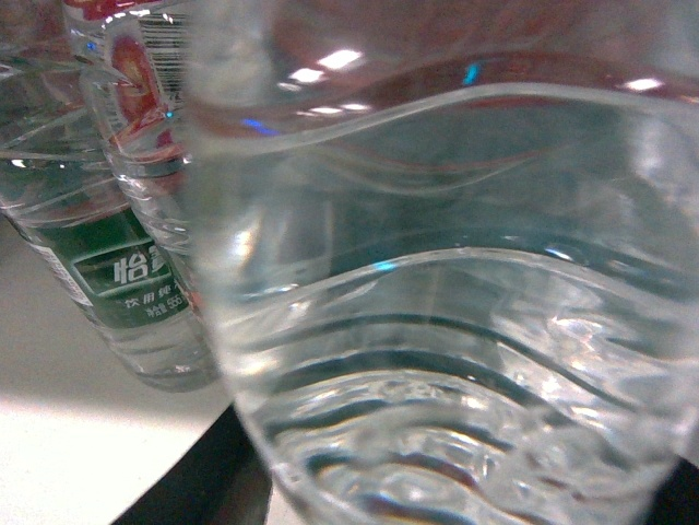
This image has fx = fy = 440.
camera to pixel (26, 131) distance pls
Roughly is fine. Estimated at 13 cm.
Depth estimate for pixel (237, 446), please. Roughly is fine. Around 7 cm.
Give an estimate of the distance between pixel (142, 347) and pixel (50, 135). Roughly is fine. About 10 cm, straight-line.
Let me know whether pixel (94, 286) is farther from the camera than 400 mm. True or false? false
